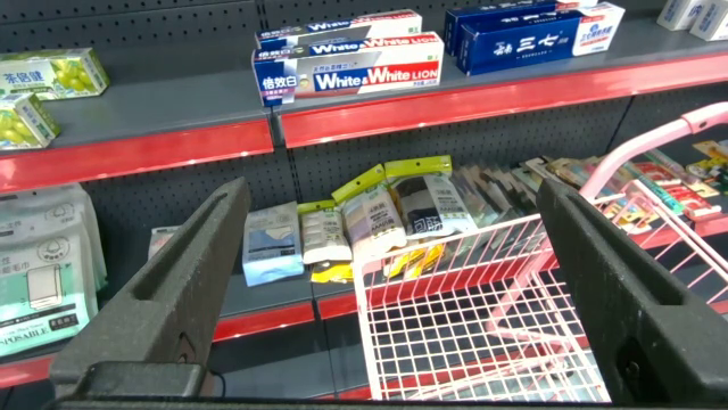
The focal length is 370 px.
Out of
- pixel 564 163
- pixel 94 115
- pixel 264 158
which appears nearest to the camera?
pixel 94 115

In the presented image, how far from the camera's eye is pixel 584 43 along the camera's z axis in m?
0.53

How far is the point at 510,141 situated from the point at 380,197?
397mm

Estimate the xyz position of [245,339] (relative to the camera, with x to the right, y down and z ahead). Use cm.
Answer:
(-34.7, 40.2, 111.0)

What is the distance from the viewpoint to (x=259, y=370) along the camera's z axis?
3.583ft

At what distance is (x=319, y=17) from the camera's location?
0.67 meters

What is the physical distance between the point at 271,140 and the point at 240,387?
0.88 metres

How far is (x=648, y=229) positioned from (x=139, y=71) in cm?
112.4

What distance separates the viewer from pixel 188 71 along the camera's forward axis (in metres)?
0.55

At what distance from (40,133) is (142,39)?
302mm

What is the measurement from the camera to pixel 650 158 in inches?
43.75

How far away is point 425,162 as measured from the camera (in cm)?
91.0

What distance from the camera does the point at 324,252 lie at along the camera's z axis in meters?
0.78

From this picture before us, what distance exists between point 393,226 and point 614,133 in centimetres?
73.8

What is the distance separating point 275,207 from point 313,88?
482 millimetres

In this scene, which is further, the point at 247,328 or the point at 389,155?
the point at 389,155

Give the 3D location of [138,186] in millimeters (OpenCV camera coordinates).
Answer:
(-497, -39, 831)

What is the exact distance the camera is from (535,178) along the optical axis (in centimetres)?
96.9

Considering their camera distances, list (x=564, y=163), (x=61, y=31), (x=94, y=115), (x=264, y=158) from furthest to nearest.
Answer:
(x=564, y=163), (x=264, y=158), (x=61, y=31), (x=94, y=115)

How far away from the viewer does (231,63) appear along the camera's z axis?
569mm

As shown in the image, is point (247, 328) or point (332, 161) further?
point (332, 161)

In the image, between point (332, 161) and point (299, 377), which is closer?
point (332, 161)

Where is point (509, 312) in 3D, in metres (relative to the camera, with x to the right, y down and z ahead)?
(0.395, 0.293, 1.010)
